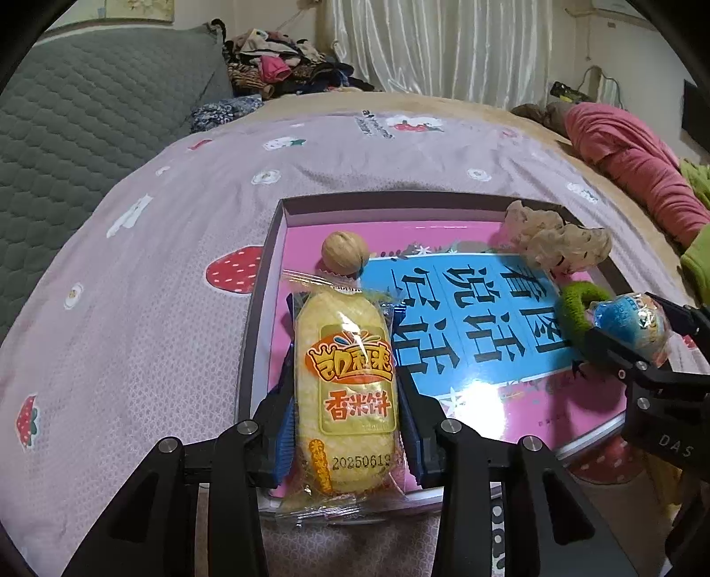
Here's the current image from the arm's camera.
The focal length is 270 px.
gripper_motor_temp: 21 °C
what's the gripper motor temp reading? 21 °C
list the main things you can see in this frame A wrapped snack, a walnut, a shallow tray with a pink and blue base, a fuzzy green ring, a shiny wrapped blue item, black gripper parts, a bed with a printed sheet, a pile of clothes and a curtain.
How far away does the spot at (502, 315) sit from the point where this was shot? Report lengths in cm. 17.0 cm.
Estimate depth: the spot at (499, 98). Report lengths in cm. 176.9 cm.
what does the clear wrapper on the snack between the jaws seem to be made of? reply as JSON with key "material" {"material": "plastic"}
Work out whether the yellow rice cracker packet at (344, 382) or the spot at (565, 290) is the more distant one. The spot at (565, 290).
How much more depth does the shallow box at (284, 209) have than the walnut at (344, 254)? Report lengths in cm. 4.1 cm.
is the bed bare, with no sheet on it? No, there's a patterned sheet on it.
